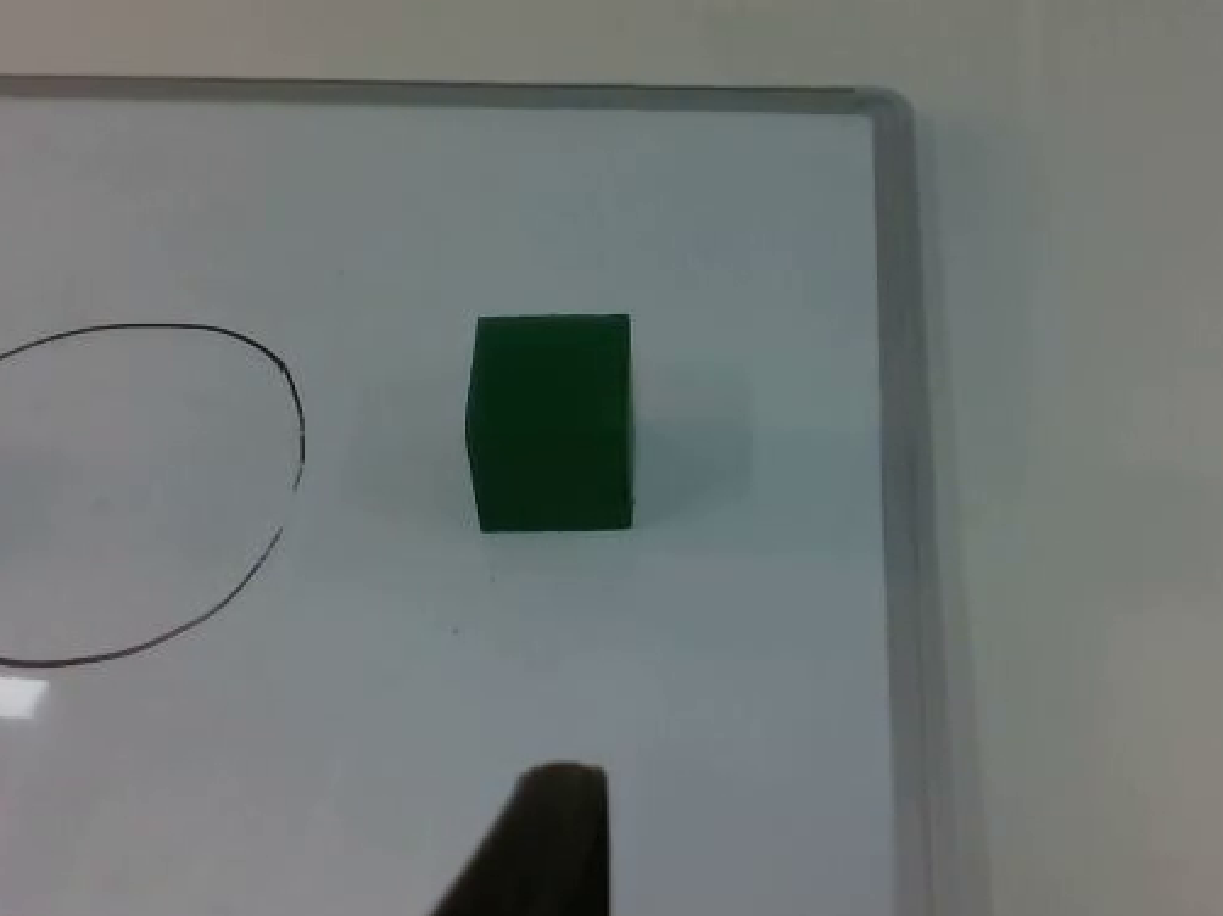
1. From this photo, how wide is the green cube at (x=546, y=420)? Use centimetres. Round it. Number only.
5
